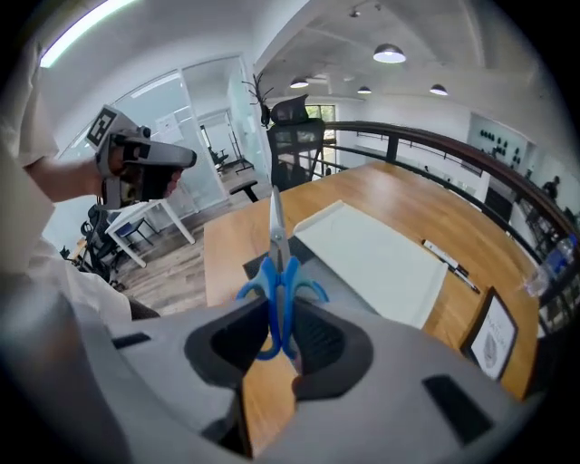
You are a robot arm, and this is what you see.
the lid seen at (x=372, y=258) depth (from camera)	7.2 inches
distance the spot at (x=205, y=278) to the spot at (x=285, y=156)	36.1 inches
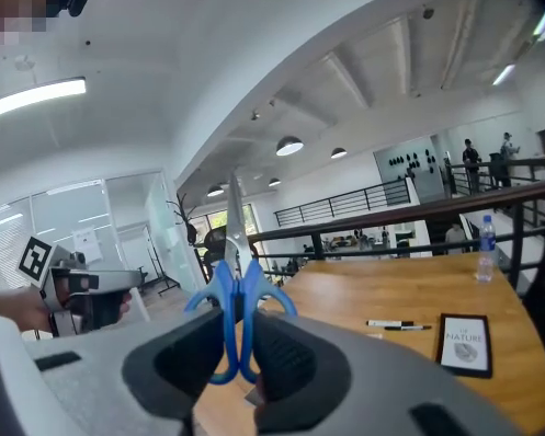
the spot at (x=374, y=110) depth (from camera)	196.9 inches
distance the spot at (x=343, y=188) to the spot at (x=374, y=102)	133.4 inches
